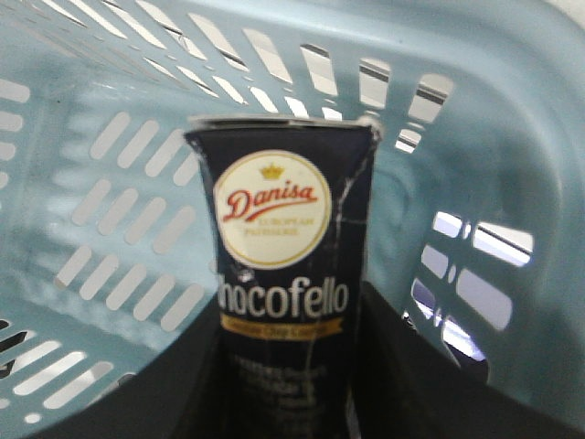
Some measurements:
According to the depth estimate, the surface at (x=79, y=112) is 27 cm from the camera.
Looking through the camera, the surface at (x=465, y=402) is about 7 cm away.
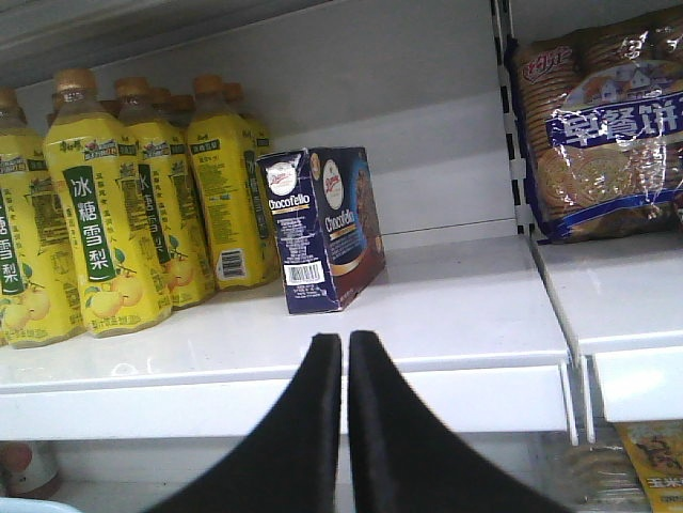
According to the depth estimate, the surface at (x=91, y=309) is 43 cm from the camera.
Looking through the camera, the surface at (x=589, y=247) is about 44 cm away.
